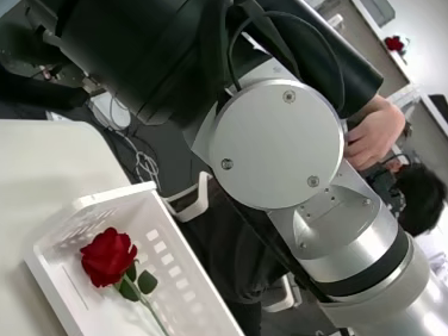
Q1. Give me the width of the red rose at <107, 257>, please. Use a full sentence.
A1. The red rose at <107, 257> is approximately 83 mm in width.

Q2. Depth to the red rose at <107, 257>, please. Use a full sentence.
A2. Relative to the camera, the red rose at <107, 257> sits at a depth of 705 mm.

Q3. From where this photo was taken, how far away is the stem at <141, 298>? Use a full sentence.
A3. The range from the camera to the stem at <141, 298> is 765 mm.

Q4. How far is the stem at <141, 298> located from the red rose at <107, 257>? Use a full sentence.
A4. The vector from the stem at <141, 298> to the red rose at <107, 257> has a length of 107 mm.

